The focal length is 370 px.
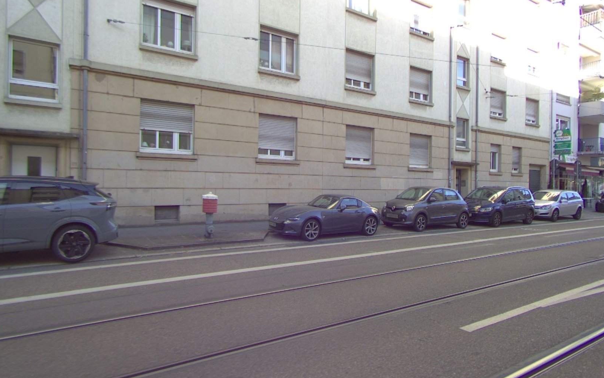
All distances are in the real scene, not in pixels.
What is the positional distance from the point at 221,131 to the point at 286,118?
2.88 metres

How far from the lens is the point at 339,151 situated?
621 inches

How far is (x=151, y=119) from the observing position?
38.5 feet

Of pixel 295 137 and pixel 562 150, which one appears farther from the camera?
pixel 562 150

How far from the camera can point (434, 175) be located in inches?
763

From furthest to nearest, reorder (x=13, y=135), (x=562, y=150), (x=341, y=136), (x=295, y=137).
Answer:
(x=562, y=150), (x=341, y=136), (x=295, y=137), (x=13, y=135)

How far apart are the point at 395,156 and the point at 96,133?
41.6 feet

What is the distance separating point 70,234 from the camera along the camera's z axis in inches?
286

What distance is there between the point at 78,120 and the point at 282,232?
666 cm

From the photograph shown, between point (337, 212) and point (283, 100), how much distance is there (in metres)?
5.43

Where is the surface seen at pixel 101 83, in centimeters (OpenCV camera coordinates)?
(-593, -298, 1073)

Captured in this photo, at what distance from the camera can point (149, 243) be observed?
8579mm

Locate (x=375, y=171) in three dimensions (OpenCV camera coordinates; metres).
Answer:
(3.42, -0.78, 17.02)

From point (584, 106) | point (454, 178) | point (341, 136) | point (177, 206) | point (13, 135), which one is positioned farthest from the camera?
point (584, 106)

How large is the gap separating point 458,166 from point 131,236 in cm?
1815

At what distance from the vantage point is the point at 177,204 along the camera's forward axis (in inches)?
475

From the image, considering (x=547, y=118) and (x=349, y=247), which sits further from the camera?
(x=547, y=118)

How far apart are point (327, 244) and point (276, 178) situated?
5.35m

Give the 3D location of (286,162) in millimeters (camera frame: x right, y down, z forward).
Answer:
(-622, -988, 14320)

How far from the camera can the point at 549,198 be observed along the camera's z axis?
61.0 feet

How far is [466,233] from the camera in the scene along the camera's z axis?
11.4 metres

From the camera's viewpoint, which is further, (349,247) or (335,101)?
(335,101)

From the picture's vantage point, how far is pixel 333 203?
36.4 feet
